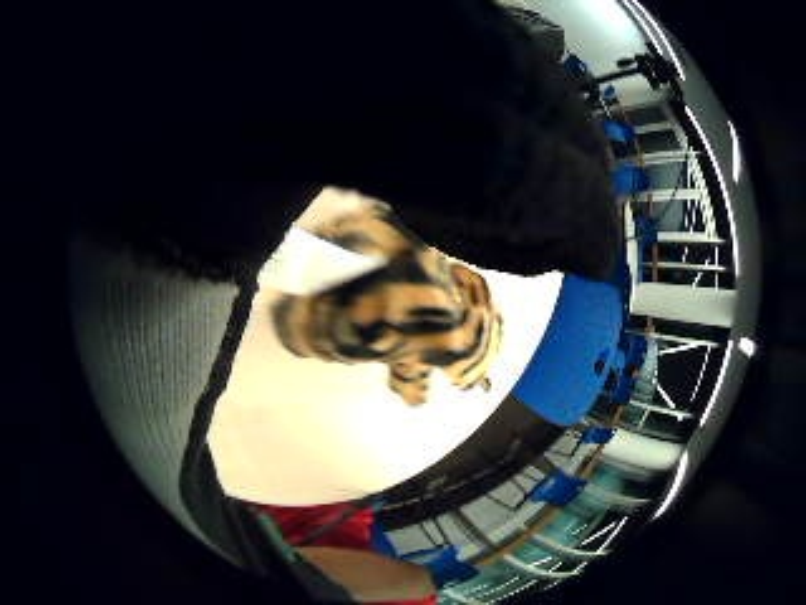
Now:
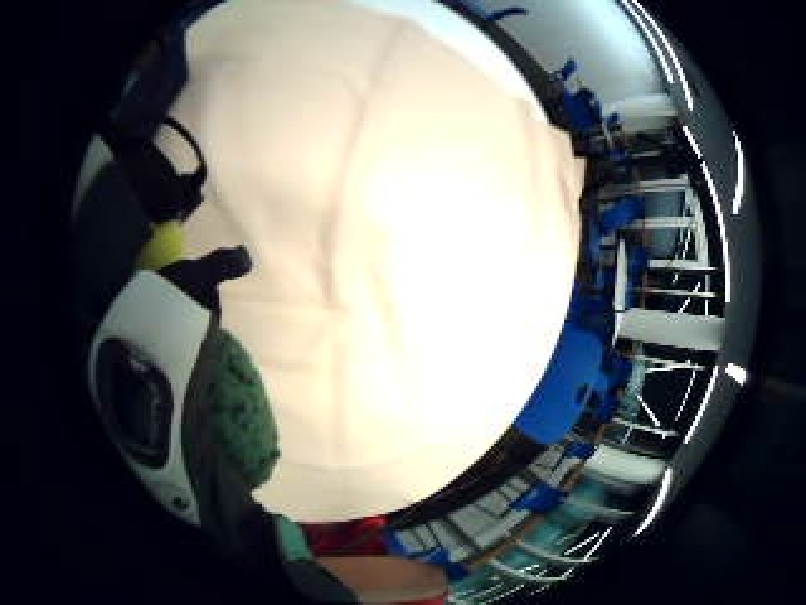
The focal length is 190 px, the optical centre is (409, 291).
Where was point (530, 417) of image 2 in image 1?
[543, 390]
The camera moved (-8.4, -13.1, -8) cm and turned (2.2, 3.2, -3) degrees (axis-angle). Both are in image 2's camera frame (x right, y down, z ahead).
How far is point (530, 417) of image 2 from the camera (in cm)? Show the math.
Same point in image 1: (543, 390)
Lens distortion: too large to triangulate
Depth ≈ 53.6 cm
